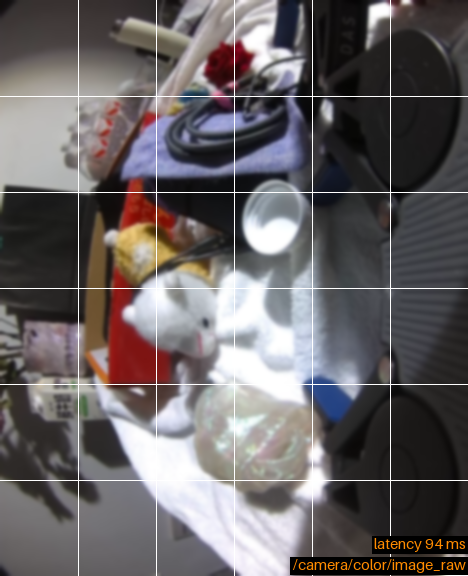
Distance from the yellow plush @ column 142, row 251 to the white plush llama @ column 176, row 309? 7.6 centimeters
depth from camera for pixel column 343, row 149 7.7 centimeters
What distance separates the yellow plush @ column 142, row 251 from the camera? 20.4 centimeters
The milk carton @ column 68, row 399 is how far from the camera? 41.6 centimeters
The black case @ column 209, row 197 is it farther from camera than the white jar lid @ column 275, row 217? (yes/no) yes
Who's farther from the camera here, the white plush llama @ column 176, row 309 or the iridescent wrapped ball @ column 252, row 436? the white plush llama
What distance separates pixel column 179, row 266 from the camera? 18.9 centimeters
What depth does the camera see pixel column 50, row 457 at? 50.5 centimeters
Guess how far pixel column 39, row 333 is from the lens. 43.0 centimeters
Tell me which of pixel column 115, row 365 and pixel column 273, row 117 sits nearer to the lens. pixel column 273, row 117
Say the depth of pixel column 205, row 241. 18.7 centimeters
